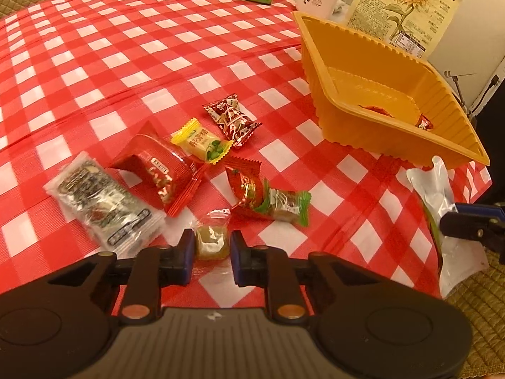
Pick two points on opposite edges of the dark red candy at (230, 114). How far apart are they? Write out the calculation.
True size ≈ 4.4 cm
Edges: (220, 100), (248, 138)
Size in the image = √((248 − 220)² + (138 − 100)²) = 47 px
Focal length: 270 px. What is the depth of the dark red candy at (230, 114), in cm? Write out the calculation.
Distance from the camera = focal length × true size ÷ size in the image = 270 × 4.4 ÷ 47 = 25.3 cm
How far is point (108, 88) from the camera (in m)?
0.261
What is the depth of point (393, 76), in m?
0.344
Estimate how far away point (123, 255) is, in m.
0.152
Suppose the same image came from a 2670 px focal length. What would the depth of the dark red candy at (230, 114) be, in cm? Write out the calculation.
Distance from the camera = focal length × true size ÷ size in the image = 2670 × 4.4 ÷ 47 = 250.0 cm
